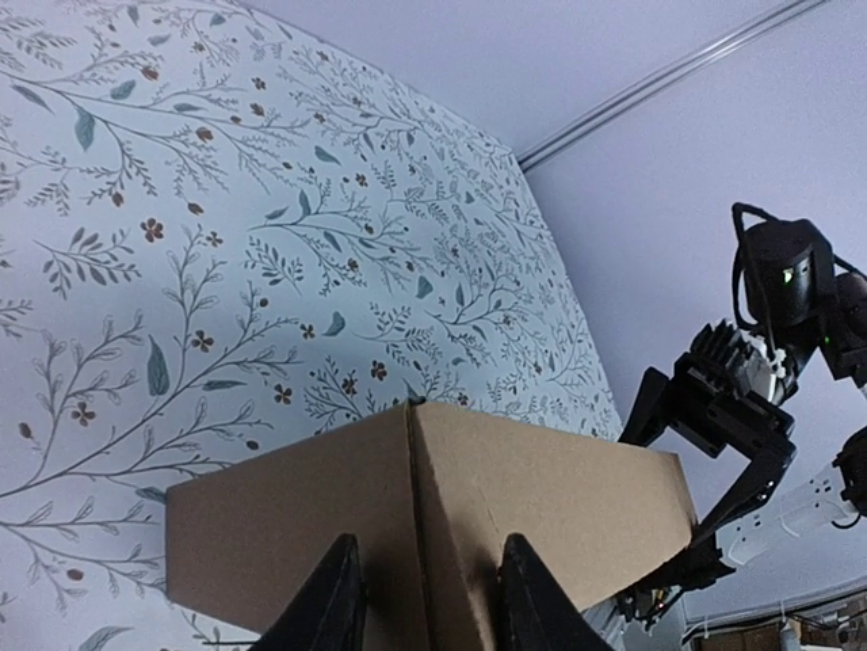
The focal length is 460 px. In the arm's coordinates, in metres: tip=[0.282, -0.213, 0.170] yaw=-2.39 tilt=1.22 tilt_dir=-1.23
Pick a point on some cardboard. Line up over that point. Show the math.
Cardboard: at (431, 482)
Where the gripper would land: (430, 557)
Gap right in the image ≈ -0.008 m
Gap up in the image ≈ 0.015 m
Image right, in the arm's axes = (cos(yaw), sin(yaw)) = (cos(-2.39), sin(-2.39)) = (-0.731, -0.683)
Image up, in the arm's axes = (-sin(yaw), cos(yaw)) = (0.683, -0.731)
Move = gap right × image right + gap up × image up = -0.008 × (-0.731, -0.683) + 0.015 × (0.683, -0.731) = (0.016, -0.006) m
New position = tip + move = (0.282, -0.213) + (0.016, -0.006) = (0.298, -0.219) m
Distance to move = √(0.016² + (-0.006)²) = 0.017 m
Lined up to begin with (within 0.02 m)? 0.017 < 0.02, so yes
